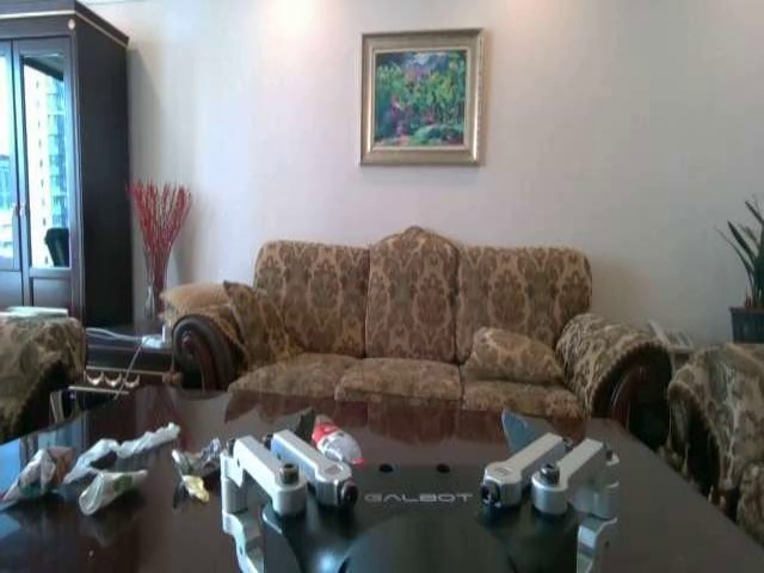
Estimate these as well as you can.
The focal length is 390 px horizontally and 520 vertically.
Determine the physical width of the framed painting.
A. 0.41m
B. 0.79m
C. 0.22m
B. 0.79m

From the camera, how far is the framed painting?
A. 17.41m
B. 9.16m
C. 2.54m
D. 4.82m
C. 2.54m

